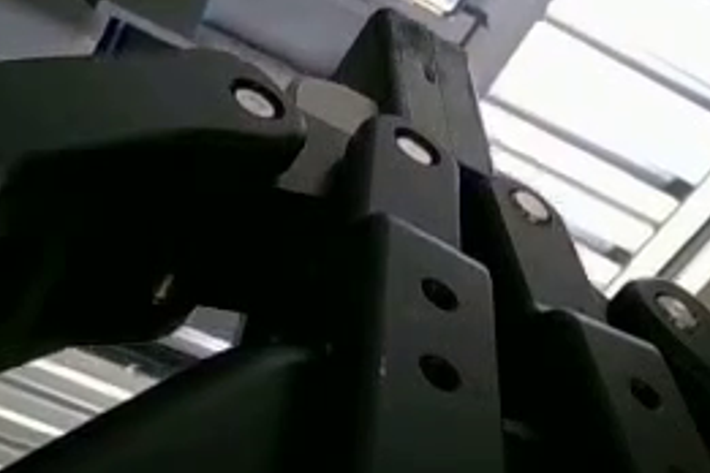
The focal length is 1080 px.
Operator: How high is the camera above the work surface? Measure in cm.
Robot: roughly 35.2 cm
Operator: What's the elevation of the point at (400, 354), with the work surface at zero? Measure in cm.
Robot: roughly 29.2 cm
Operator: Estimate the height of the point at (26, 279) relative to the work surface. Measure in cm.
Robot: roughly 27.9 cm
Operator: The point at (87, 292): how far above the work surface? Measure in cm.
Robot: roughly 27.5 cm
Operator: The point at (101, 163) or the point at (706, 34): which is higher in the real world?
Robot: the point at (101, 163)
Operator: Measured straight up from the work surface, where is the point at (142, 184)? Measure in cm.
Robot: roughly 27.2 cm
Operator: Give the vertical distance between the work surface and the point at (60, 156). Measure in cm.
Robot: roughly 27.8 cm
